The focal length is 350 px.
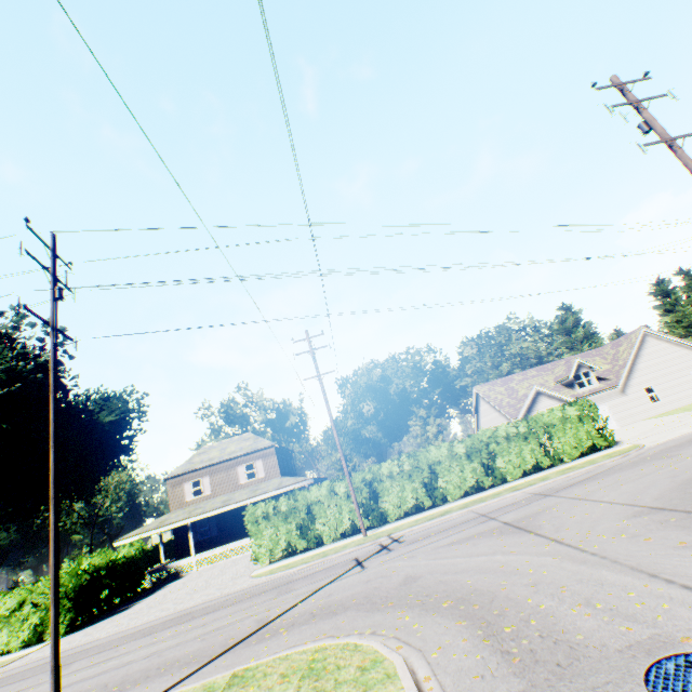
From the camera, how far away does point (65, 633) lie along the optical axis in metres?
17.9

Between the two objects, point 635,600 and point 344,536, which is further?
point 344,536

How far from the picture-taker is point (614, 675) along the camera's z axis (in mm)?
4094

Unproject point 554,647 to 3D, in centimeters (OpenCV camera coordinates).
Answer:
(297, 430, 494)

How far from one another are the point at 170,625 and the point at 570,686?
1439cm

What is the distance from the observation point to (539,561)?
7.95 meters

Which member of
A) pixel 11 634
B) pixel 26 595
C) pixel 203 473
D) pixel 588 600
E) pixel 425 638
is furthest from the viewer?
pixel 203 473

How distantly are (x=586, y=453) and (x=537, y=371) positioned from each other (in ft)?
54.0

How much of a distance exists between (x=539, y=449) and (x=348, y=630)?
17.1 meters

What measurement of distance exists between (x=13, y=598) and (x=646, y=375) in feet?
157

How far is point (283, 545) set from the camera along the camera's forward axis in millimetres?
18734

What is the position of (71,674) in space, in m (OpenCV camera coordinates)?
(-8.75, 10.47, 11.04)

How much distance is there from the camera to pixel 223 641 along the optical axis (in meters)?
9.53

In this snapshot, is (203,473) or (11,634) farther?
(203,473)

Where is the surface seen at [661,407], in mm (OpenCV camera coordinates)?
(28282, 5482, 31047)

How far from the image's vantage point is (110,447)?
147 ft

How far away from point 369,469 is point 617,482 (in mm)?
11807

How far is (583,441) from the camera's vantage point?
20.4 metres

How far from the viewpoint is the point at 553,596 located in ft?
20.6

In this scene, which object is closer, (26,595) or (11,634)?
(11,634)

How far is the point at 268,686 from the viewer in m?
6.20

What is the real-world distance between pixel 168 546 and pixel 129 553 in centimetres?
2521

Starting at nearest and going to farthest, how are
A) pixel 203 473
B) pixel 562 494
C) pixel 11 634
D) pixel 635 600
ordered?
pixel 635 600 → pixel 562 494 → pixel 11 634 → pixel 203 473
